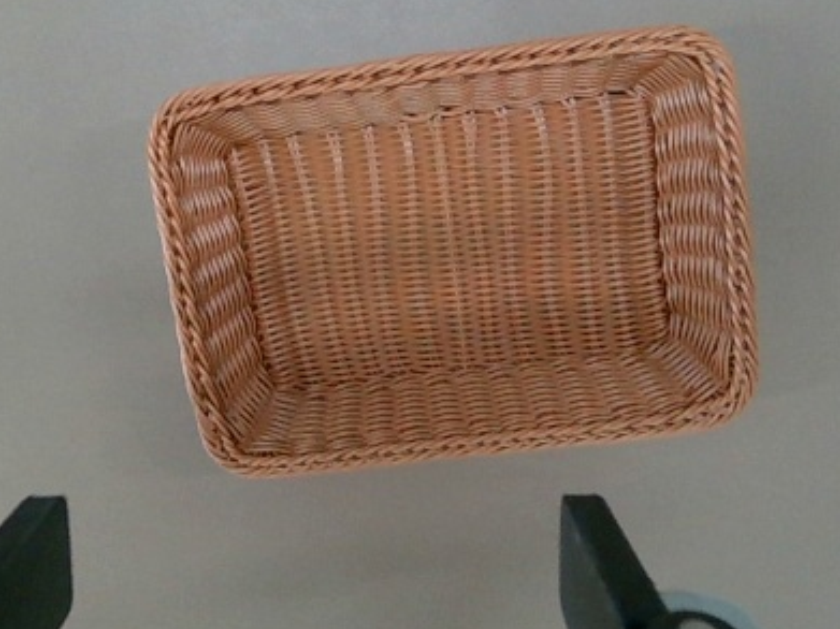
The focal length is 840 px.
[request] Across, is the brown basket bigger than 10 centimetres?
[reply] yes
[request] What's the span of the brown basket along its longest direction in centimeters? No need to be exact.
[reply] 34 centimetres
